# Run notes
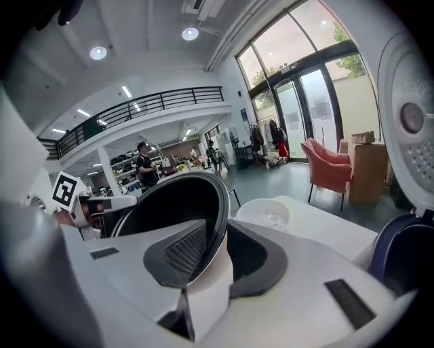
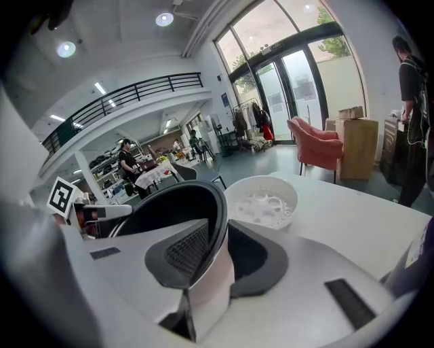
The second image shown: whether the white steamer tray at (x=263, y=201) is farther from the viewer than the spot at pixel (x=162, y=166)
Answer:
no
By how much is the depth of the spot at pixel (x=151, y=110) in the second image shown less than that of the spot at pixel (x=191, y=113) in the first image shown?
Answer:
2.4 ft
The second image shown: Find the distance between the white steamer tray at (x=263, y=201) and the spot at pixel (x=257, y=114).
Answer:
about 9.1 ft
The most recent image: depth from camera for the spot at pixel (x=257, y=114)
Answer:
about 7.9 ft
